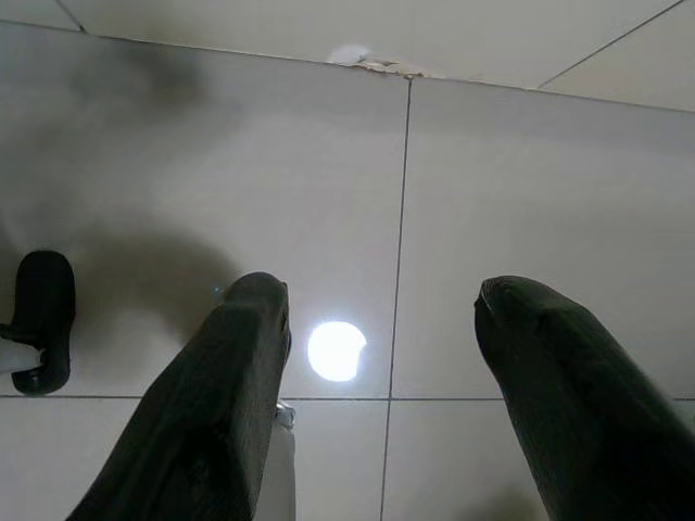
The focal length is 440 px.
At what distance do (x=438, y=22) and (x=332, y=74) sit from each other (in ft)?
0.712

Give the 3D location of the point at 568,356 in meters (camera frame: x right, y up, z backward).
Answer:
(0.034, -0.015, -0.067)

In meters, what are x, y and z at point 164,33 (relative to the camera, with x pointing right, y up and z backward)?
(-0.226, 0.278, -0.549)

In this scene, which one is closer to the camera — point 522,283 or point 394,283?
point 522,283

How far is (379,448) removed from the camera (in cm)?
71.9

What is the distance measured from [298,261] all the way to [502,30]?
1.351ft

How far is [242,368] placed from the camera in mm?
64

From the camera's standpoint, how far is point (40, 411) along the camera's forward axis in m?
0.639

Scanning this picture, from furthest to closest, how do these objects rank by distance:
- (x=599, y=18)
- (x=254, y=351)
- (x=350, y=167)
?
(x=350, y=167)
(x=599, y=18)
(x=254, y=351)

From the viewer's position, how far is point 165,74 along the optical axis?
623 mm

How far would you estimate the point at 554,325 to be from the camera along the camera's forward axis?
2.83 inches

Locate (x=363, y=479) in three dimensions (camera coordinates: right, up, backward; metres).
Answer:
(0.030, -0.367, -0.719)

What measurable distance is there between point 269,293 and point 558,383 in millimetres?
54

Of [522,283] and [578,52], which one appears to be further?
[578,52]

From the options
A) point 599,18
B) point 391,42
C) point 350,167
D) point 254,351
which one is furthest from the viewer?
point 350,167

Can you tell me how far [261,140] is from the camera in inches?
26.15

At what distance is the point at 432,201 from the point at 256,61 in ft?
1.127

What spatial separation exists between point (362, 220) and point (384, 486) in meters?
0.440

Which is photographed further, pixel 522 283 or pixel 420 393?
pixel 420 393

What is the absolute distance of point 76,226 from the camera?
0.628 meters

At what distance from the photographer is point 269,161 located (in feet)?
2.193

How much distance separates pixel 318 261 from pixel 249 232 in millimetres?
114

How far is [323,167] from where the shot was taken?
682mm
